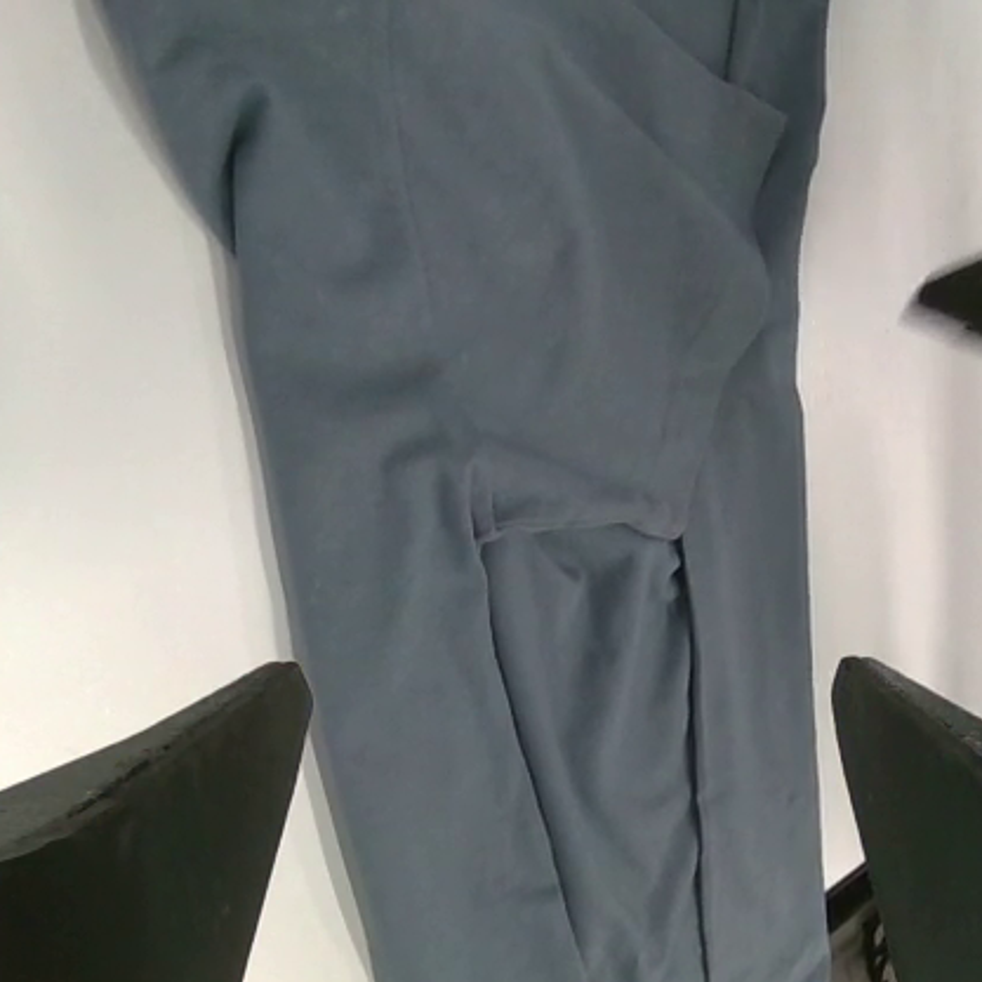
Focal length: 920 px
[request] Along the approach axis only, how far from the fingertips to the grey cloth at (507, 222)?
(a) 216 mm
(b) 400 mm
[reply] (a)
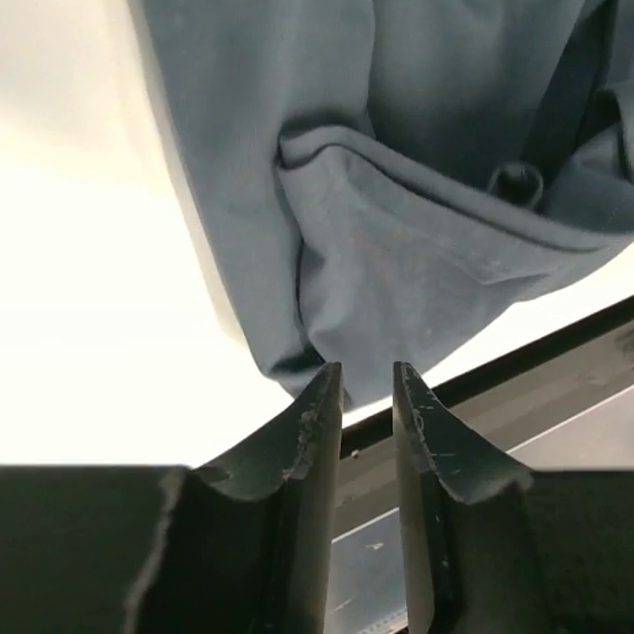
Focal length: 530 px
[request] Along the approach axis only, how far from the fingertips to the grey cloth at (416, 156)?
(a) 114 mm
(b) 62 mm
[reply] (a)
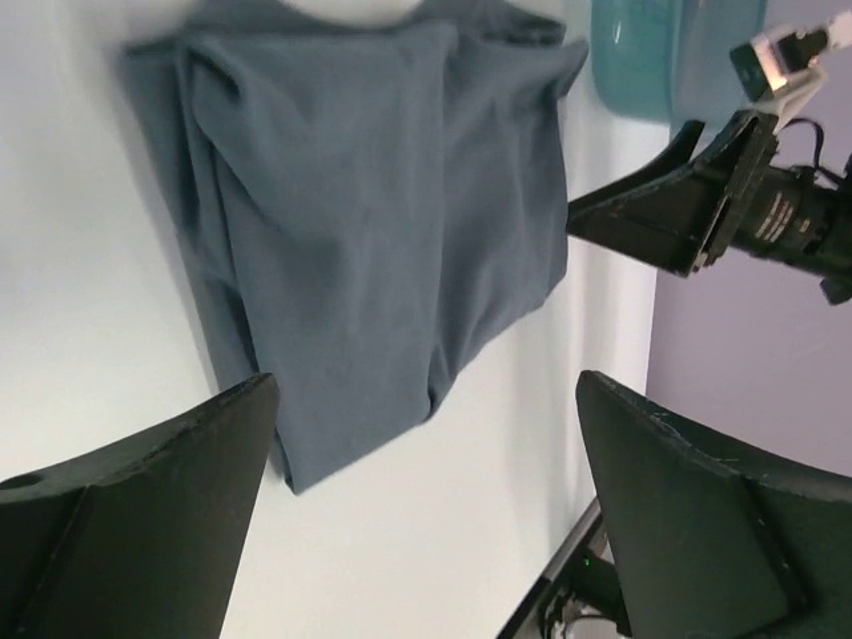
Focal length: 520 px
[request] Along the approach axis only, how far from the fingertips to the grey cloth at (362, 179)?
(a) 155 mm
(b) 102 mm
(c) 353 mm
(d) 234 mm
[reply] (b)
